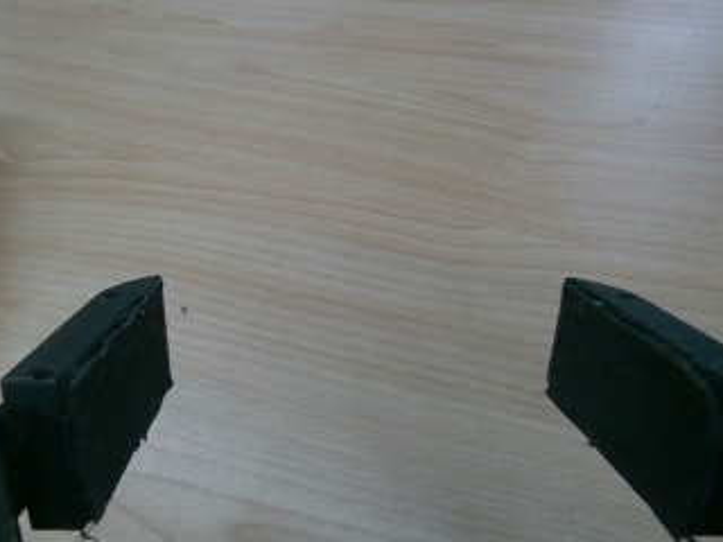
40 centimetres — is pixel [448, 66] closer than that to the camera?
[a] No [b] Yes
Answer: b
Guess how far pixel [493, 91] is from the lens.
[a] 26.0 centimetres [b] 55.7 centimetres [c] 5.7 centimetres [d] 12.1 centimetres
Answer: a
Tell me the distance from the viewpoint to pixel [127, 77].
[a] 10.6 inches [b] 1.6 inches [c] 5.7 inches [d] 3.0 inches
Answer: a
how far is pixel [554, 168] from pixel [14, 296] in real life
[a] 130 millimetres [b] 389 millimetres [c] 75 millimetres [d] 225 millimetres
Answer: d
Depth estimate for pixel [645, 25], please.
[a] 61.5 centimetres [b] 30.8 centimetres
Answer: b
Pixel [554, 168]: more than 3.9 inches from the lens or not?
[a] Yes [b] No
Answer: a
